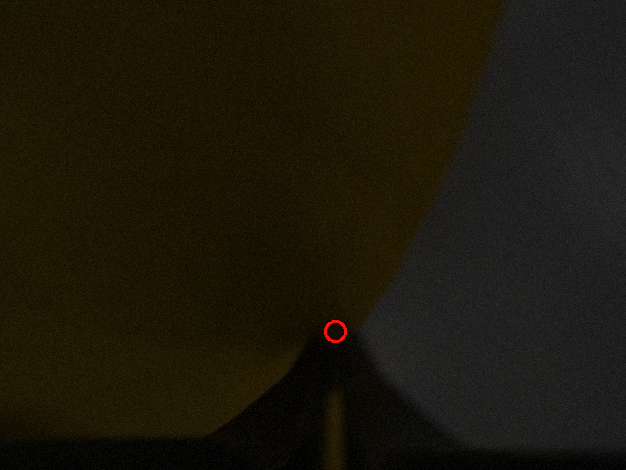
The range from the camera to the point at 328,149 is 11 centimetres.
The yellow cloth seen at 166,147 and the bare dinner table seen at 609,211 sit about 11 centimetres from each other.
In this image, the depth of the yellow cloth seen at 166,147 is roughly 10 centimetres.
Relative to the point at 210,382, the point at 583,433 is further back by 6 centimetres.
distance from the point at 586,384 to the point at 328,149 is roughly 15 centimetres
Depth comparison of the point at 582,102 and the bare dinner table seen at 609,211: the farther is the bare dinner table seen at 609,211.
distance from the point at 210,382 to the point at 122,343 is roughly 3 centimetres
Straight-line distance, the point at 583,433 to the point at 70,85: 23 centimetres.
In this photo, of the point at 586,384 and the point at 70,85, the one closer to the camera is the point at 70,85.
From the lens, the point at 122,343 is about 14 centimetres away.
